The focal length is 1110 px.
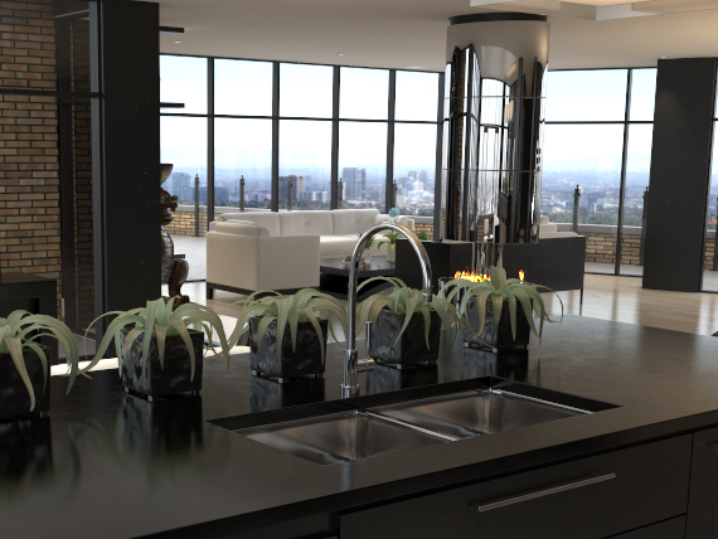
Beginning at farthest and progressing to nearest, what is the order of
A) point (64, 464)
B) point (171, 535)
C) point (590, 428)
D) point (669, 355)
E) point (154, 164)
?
1. point (154, 164)
2. point (669, 355)
3. point (590, 428)
4. point (64, 464)
5. point (171, 535)

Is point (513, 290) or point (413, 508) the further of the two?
point (513, 290)

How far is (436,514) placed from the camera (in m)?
2.04

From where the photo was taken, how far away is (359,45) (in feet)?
39.9

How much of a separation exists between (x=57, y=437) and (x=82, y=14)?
21.9ft

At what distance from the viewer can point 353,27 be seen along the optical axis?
10.3m

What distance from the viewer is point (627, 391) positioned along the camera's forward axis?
2.78 m

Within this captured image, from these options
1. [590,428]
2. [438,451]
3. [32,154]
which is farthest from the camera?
[32,154]

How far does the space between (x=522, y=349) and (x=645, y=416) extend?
2.74 feet

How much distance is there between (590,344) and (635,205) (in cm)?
1214

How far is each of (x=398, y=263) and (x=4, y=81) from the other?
4.83m

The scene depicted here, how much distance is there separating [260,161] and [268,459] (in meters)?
12.4

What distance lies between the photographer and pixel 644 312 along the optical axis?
465 inches

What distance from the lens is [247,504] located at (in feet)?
5.92

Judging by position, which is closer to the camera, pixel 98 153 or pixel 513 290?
pixel 513 290

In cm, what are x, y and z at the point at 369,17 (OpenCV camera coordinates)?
(8, -210, 950)

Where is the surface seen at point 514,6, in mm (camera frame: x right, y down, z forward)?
(442, -750, 3297)

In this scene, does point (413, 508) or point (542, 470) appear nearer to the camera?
point (413, 508)

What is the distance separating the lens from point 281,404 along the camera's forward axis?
2528mm

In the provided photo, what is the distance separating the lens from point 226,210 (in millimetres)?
14022

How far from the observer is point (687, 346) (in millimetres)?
3440

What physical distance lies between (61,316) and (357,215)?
7.01 m

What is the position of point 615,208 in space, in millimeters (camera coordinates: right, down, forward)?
(3421, -802, 15305)
